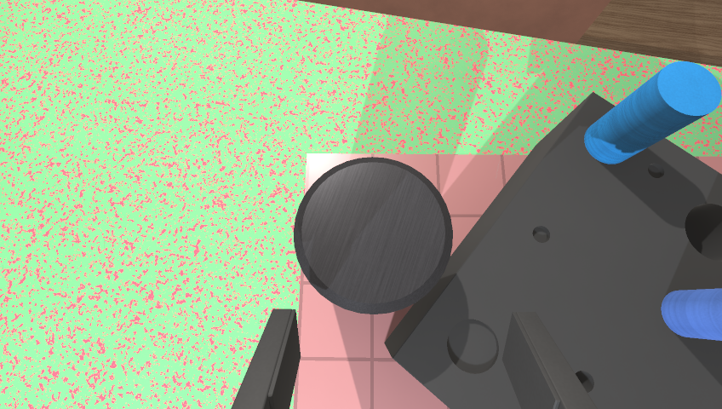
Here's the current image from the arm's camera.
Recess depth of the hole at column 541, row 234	0.4cm
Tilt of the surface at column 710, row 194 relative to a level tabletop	0 deg
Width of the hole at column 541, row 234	0.9cm
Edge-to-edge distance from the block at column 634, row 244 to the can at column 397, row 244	0.9cm
